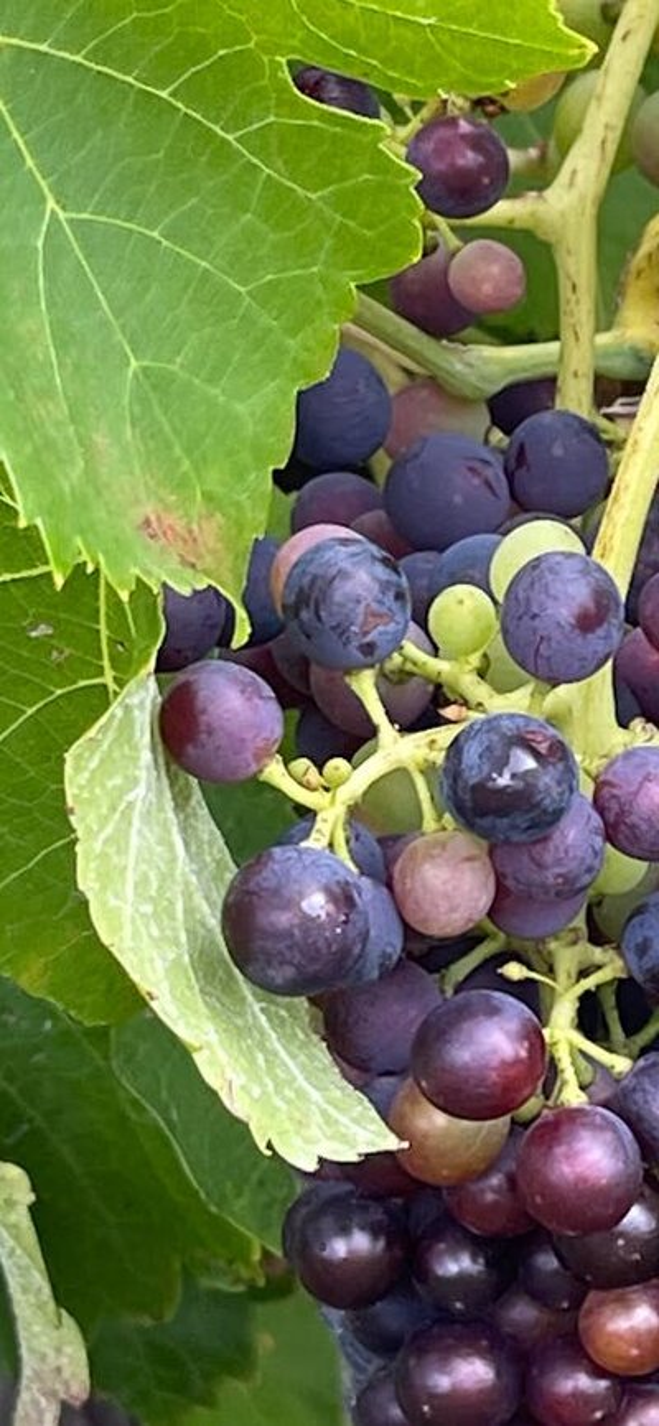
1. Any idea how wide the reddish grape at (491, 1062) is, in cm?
1.5 cm
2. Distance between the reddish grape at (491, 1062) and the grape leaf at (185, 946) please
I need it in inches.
1.5 in
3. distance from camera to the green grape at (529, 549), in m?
0.418 m
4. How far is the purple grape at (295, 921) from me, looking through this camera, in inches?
15.1 in
